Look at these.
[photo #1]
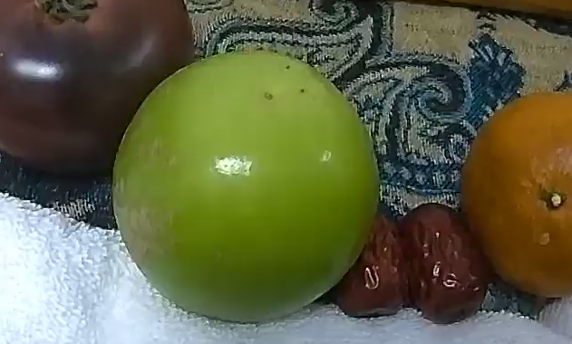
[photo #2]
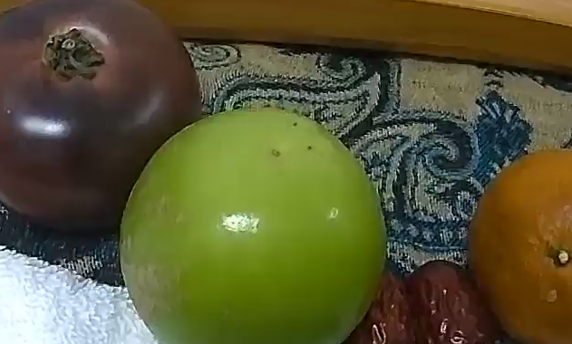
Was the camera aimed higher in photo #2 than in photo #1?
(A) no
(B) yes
(B)
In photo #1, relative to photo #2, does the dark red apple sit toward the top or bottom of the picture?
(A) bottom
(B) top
(B)
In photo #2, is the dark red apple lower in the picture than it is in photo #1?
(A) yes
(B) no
(A)
